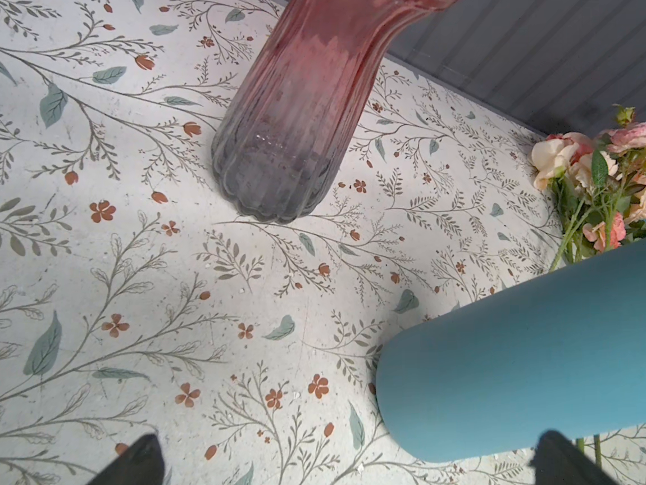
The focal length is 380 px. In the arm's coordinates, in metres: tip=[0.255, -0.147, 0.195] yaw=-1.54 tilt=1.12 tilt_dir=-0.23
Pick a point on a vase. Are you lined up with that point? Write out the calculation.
Vase: pixel (586, 353)
Where the gripper would land if lowered straight down: (206, 482)
Error right in the image ≈ 0.128 m
Error up in the image ≈ 0.044 m
Image right, in the arm's axes = (cos(yaw), sin(yaw)) = (cos(-1.54), sin(-1.54)) = (0.031, -1.000)
Image up, in the arm's axes = (-sin(yaw), cos(yaw)) = (1.000, 0.031)
Move = error right · image right + error up · image up = 0.128 · (0.031, -1.000) + 0.044 · (1.000, 0.031) = (0.048, -0.127) m
New position = tip + move = (0.255, -0.147) + (0.048, -0.127) = (0.303, -0.274) m
Distance to move = √(0.048² + (-0.127)²) = 0.136 m
Lined up (within 0.02 m)? 0.136 ≥ 0.02, so no
